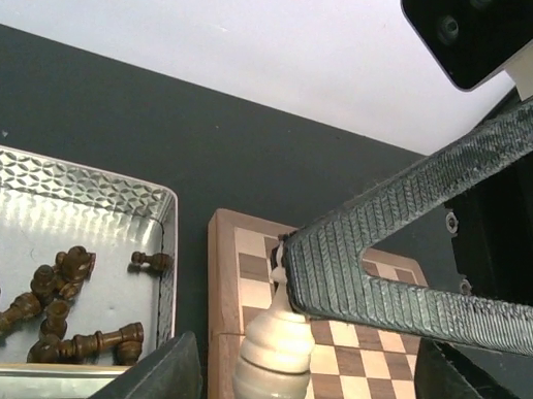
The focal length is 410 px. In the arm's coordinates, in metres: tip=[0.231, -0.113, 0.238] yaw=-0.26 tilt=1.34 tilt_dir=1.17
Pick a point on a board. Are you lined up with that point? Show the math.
Board: at (363, 366)
Going straight down, the gripper lands at: (308, 360)
Gap right in the picture ~ 0.180 m
Gap up in the picture ~ 0.147 m
Picture right, in the arm's axes = (cos(yaw), sin(yaw)) = (cos(-0.26), sin(-0.26)) = (0.966, -0.257)
Picture up, in the arm's axes = (-sin(yaw), cos(yaw)) = (0.257, 0.966)
Move = gap right * picture right + gap up * picture up = 0.180 * (0.966, -0.257) + 0.147 * (0.257, 0.966) = (0.212, 0.096) m
New position = tip + move = (0.231, -0.113) + (0.212, 0.096) = (0.443, -0.017) m
Distance to move = sqrt(0.212**2 + 0.096**2) = 0.233 m
Lined up (within 0.02 m)? 0.233 >= 0.02, so no
